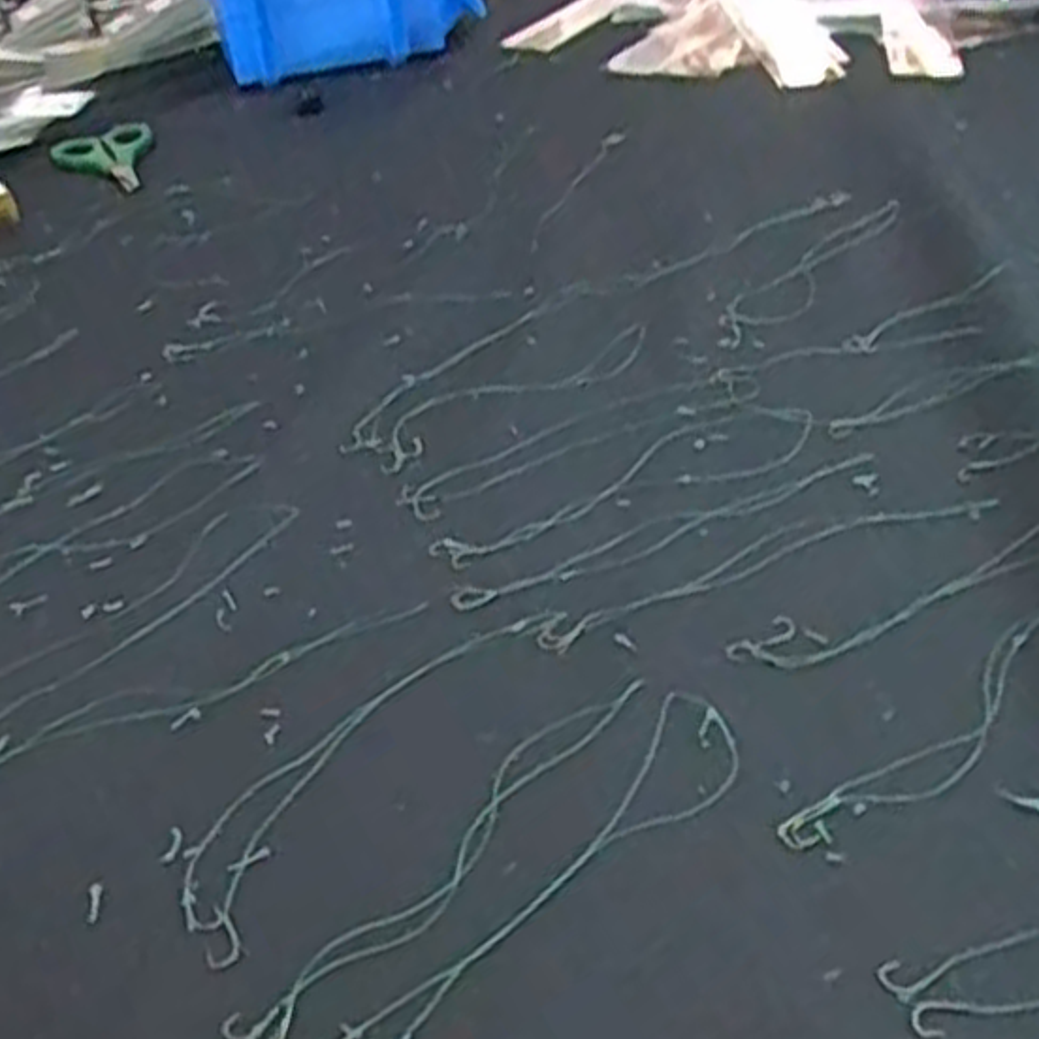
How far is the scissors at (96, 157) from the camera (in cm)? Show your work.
Edges: (49, 148), (152, 148)
Actual size across the view ~ 6.0 cm
Size in the image = 152 - 49 = 103 px
Focal length ~ 1300 px
Depth = focal length * actual size / size in the image = 1300 * 6.0 / 103 = 75.7 cm
